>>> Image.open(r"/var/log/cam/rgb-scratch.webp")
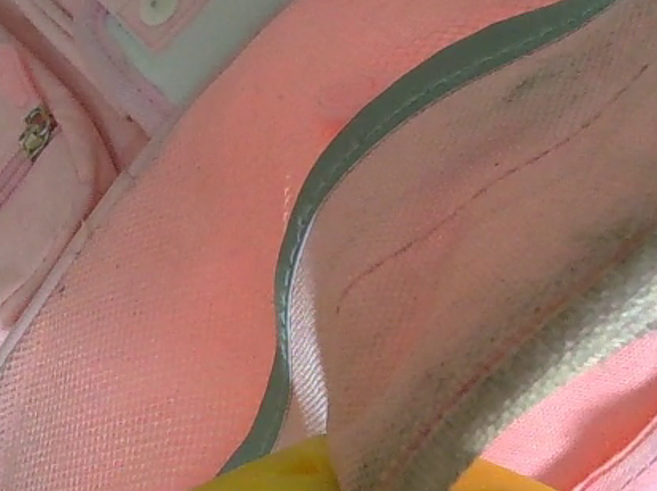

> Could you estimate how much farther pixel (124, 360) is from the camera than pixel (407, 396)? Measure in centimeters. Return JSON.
{"answer_cm": 12.5}
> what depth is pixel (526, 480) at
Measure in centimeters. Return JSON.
{"answer_cm": 7.6}
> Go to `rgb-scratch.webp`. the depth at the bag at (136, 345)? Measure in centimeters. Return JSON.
{"answer_cm": 19.6}
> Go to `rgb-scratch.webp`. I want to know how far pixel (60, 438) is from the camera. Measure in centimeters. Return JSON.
{"answer_cm": 19.1}
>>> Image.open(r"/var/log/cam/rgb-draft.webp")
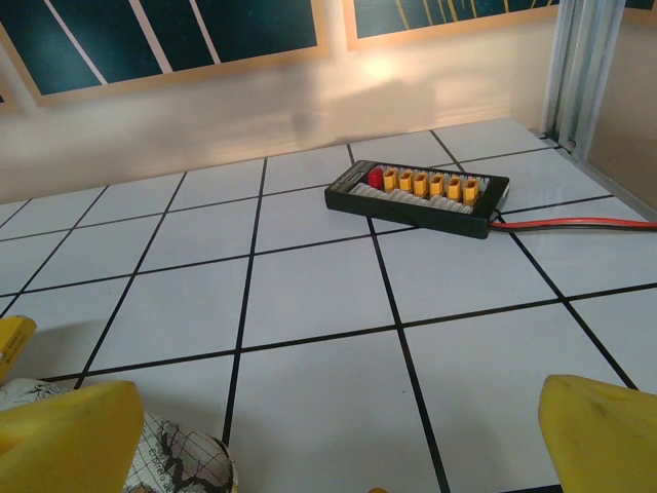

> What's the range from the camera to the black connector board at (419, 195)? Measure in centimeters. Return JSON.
{"answer_cm": 33.6}
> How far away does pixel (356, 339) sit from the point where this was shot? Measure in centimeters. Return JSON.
{"answer_cm": 24.3}
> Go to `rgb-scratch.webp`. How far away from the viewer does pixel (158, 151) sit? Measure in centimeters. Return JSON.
{"answer_cm": 20.7}
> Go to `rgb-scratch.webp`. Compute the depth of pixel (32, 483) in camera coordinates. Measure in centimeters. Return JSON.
{"answer_cm": 18.9}
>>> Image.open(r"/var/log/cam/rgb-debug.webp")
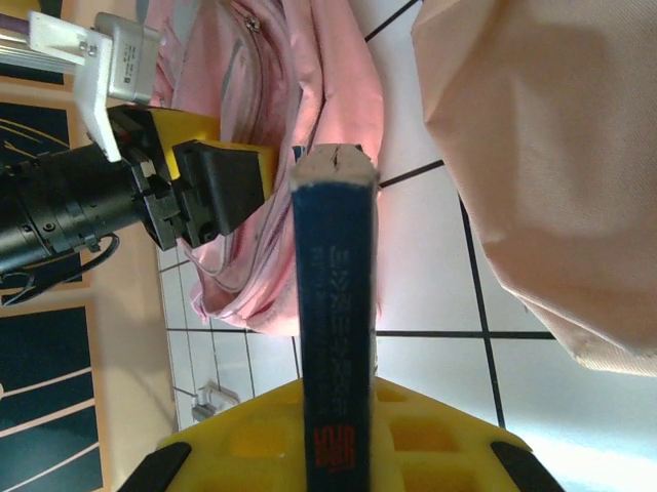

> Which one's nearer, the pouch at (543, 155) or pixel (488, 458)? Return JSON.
{"answer": "pixel (488, 458)"}
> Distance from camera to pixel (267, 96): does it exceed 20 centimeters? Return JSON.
{"answer": true}
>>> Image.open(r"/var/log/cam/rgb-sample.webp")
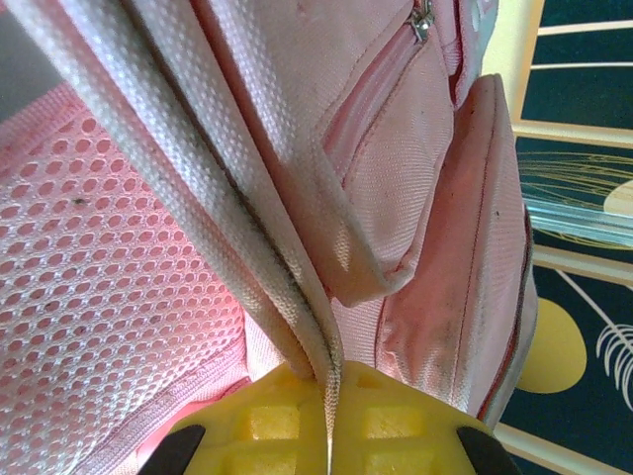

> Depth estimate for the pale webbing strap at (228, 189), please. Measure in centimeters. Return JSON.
{"answer_cm": 6.7}
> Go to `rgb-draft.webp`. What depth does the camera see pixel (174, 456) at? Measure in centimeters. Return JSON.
{"answer_cm": 16.2}
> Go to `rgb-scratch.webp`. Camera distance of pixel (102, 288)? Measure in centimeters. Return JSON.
{"answer_cm": 20.2}
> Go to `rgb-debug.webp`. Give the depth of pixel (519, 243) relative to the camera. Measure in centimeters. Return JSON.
{"answer_cm": 18.5}
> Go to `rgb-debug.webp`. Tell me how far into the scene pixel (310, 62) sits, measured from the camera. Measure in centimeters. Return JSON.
{"answer_cm": 23.8}
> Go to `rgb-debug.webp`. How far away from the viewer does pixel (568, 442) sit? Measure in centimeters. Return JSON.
{"answer_cm": 19.0}
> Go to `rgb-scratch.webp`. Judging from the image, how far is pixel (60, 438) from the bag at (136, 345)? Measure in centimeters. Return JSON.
{"answer_cm": 3.5}
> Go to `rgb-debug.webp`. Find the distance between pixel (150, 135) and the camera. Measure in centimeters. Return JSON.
{"answer_cm": 27.8}
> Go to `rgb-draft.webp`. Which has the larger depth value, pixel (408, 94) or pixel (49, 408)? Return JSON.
{"answer": "pixel (408, 94)"}
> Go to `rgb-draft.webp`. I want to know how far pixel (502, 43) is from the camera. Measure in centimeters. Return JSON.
{"answer_cm": 43.4}
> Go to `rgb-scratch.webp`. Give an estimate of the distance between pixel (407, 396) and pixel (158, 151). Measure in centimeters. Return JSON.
{"answer_cm": 15.9}
